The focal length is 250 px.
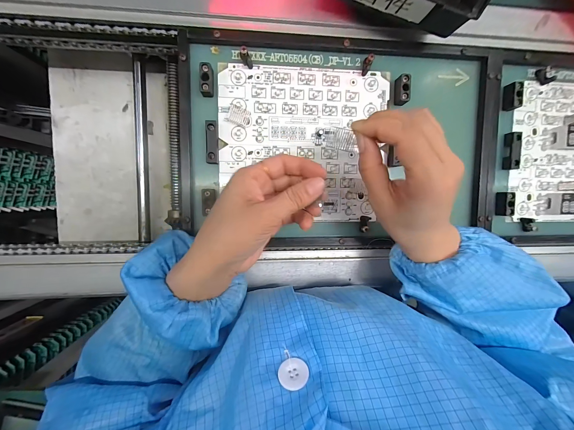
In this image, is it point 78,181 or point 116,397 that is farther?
point 78,181

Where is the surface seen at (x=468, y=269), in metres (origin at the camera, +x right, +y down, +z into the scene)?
(0.152, 0.045, 0.205)

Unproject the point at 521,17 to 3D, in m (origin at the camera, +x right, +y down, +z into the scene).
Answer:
(0.276, -0.234, 0.290)

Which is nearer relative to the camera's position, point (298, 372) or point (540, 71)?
point (298, 372)

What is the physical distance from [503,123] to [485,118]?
0.088 ft

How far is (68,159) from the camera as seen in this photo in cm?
35.9

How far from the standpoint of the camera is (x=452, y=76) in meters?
0.301

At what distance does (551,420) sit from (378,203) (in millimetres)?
165

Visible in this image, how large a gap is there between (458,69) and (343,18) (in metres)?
0.153

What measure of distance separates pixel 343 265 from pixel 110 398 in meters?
0.247

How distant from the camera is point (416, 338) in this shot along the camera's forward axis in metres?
0.176

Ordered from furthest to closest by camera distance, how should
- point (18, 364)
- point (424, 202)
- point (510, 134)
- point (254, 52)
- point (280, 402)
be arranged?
point (18, 364)
point (510, 134)
point (254, 52)
point (424, 202)
point (280, 402)

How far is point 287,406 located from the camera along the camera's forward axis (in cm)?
14.6

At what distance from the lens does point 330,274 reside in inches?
11.49

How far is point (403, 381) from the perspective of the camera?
156mm

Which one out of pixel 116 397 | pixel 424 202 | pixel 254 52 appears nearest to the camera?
pixel 424 202

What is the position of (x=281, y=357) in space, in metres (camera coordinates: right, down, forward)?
(-0.004, 0.100, 0.172)

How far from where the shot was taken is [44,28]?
0.840ft

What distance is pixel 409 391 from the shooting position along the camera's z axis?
152 mm

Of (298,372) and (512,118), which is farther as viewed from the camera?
(512,118)

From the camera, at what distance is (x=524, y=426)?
0.487 ft

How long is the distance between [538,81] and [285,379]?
44.5cm

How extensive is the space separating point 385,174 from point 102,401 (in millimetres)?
295
